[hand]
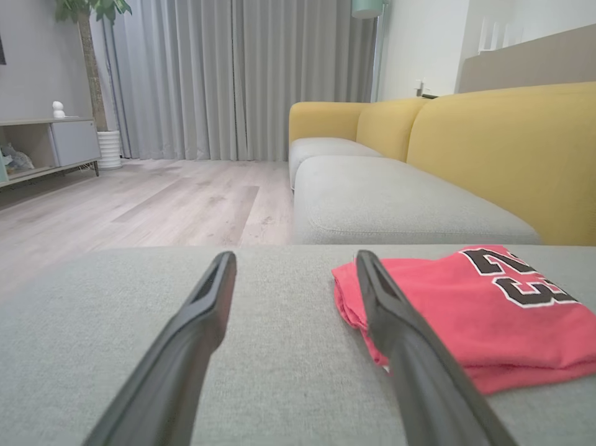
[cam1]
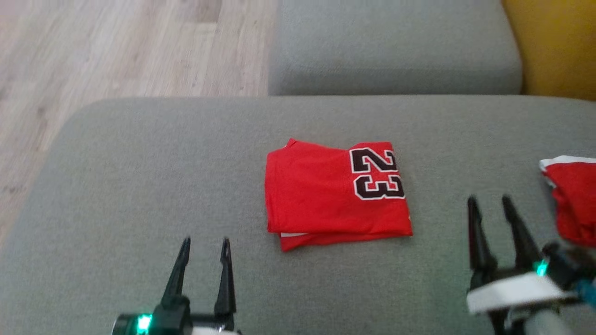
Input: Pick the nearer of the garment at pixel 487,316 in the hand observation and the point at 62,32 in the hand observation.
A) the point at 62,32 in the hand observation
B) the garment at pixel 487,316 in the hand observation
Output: B) the garment at pixel 487,316 in the hand observation
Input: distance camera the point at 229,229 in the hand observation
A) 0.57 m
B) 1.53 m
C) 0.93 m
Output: B) 1.53 m
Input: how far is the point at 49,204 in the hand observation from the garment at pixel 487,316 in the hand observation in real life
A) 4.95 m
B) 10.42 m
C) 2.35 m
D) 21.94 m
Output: C) 2.35 m
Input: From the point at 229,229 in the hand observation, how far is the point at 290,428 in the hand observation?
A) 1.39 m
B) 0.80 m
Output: A) 1.39 m
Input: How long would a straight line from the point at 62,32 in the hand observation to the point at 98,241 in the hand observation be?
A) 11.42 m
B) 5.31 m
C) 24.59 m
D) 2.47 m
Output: D) 2.47 m
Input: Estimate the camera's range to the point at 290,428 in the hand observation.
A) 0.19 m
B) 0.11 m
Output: A) 0.19 m
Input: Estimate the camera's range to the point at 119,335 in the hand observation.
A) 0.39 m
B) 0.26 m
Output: B) 0.26 m
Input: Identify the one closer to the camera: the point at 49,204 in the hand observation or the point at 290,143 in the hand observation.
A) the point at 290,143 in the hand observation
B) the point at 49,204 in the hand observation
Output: B) the point at 49,204 in the hand observation
